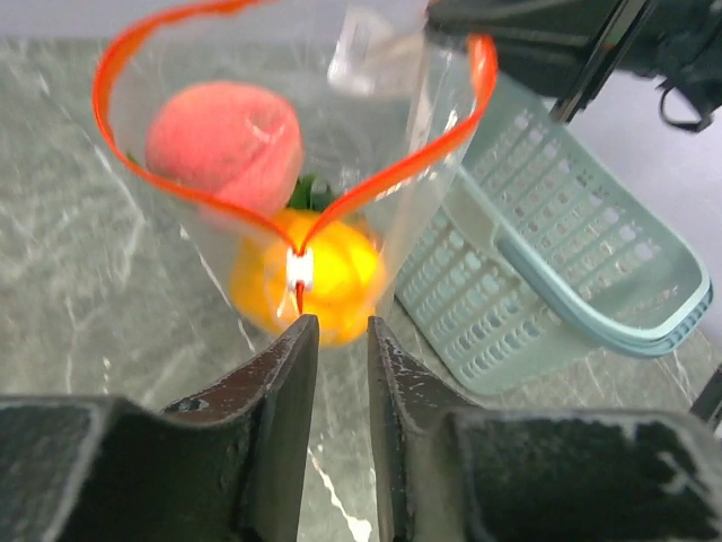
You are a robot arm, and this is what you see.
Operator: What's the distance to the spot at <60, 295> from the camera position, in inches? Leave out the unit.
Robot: 12.9
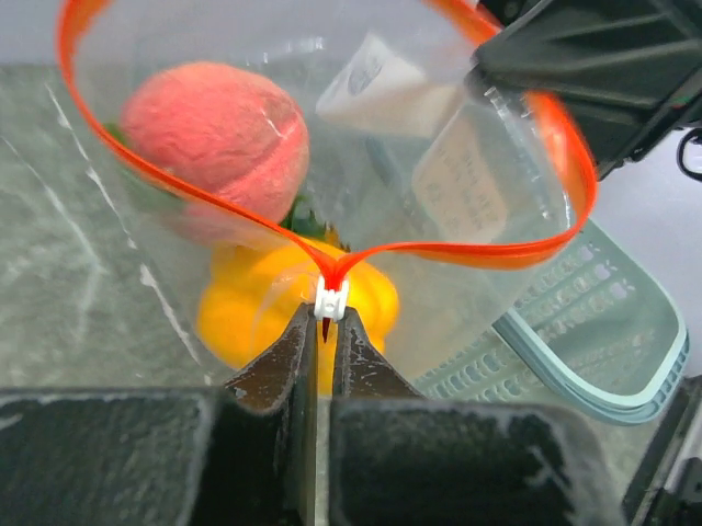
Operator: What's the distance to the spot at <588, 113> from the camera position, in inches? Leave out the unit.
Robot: 6.5
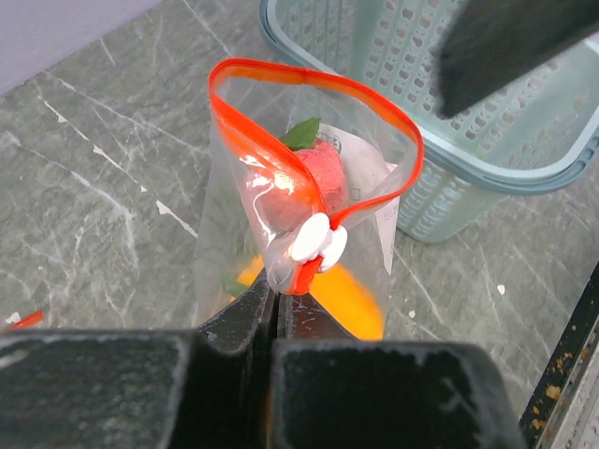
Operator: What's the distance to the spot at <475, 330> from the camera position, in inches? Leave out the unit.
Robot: 14.8
